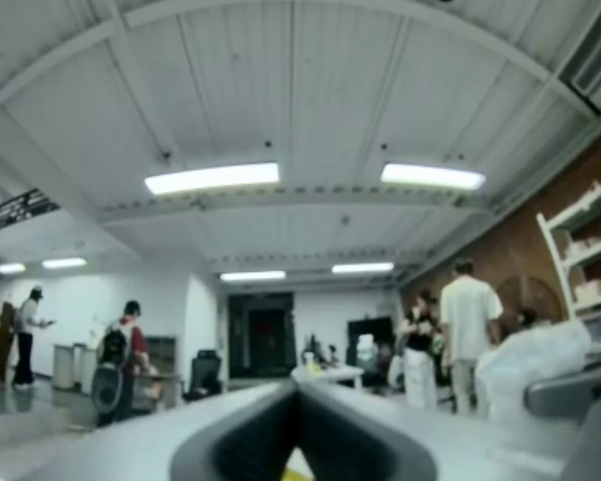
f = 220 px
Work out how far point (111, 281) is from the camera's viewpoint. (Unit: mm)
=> Roughly 3188mm.
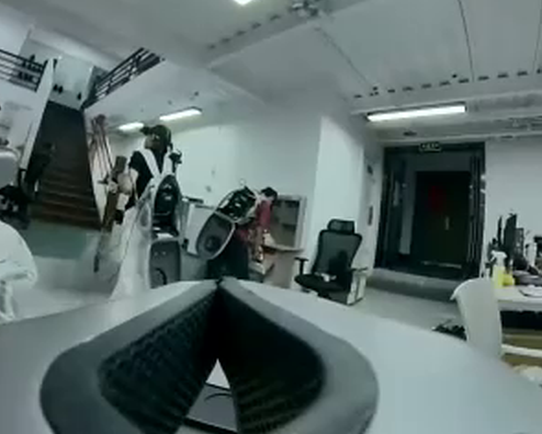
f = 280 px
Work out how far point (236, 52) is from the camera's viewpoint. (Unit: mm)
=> Roughly 2457mm.
